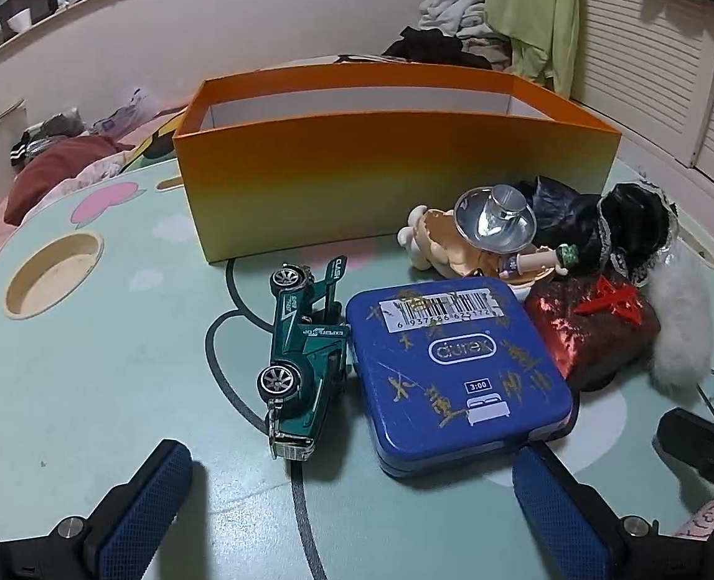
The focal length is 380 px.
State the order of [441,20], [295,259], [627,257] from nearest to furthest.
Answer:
[627,257] < [295,259] < [441,20]

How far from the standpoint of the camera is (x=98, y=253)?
19.0cm

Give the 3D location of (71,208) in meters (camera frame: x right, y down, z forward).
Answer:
(-0.224, -0.072, 0.239)

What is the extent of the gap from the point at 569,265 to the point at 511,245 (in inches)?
1.03

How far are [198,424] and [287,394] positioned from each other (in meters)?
0.045

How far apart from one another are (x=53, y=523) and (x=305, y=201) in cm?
16.7

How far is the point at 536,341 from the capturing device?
0.117 metres

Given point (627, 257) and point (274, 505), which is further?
point (627, 257)

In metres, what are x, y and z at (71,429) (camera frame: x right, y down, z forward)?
(-0.111, 0.050, 0.111)

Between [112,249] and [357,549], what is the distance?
20.4cm

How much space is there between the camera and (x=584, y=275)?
0.135 m

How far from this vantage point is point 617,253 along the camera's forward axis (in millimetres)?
136

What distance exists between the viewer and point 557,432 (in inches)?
4.50

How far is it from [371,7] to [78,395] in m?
1.507

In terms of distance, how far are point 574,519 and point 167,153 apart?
13.68 inches

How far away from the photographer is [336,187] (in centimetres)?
16.6

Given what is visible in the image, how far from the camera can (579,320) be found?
11.8 cm

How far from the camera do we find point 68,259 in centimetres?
19.8

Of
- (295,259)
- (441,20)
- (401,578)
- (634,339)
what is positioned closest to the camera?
(401,578)

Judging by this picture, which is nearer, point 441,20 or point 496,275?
point 496,275

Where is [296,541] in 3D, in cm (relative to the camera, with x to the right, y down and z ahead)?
(-1.7, 7.0, 9.0)

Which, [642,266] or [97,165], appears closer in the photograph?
[642,266]

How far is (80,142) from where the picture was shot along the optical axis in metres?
0.749
